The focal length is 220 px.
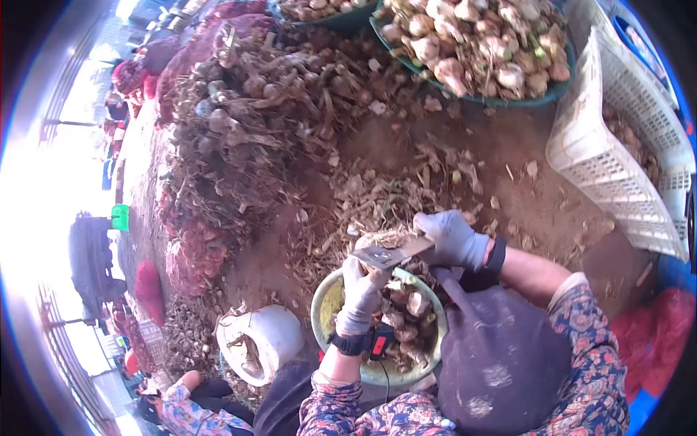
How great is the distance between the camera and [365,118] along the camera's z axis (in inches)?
23.36

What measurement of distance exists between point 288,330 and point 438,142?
73.5 cm

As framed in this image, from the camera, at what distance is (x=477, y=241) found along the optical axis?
315mm

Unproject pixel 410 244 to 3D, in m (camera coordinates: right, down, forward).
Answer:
(0.065, 0.028, 0.311)

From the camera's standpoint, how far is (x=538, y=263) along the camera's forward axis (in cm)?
26.1

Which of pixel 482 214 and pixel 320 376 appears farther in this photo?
pixel 482 214

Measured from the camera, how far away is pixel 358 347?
12.50 inches

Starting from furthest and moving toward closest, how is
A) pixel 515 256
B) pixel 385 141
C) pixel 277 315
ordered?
1. pixel 277 315
2. pixel 385 141
3. pixel 515 256

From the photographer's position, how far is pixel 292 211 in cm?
70.6

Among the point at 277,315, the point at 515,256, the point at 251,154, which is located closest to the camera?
the point at 515,256

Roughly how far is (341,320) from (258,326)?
41.4 centimetres

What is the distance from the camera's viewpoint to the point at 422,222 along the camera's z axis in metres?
0.320

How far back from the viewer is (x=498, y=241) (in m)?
0.306

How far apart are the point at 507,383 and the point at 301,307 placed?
2.342ft

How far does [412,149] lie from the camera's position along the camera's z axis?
1.821ft

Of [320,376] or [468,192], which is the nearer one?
[320,376]

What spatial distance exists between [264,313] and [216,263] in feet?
1.081

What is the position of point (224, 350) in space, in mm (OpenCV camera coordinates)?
(-501, 453, 590)

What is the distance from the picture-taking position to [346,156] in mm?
626

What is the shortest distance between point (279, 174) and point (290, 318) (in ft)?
1.591

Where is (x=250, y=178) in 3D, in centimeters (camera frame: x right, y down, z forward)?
(-31.4, -12.5, 55.4)

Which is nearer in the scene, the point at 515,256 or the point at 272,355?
the point at 515,256

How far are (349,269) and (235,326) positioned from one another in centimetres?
47.8
